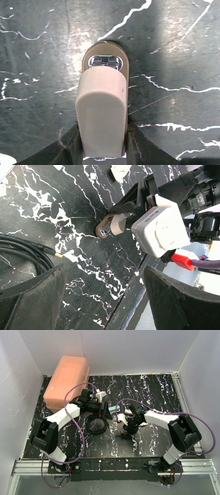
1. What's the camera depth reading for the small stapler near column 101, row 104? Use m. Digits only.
0.097
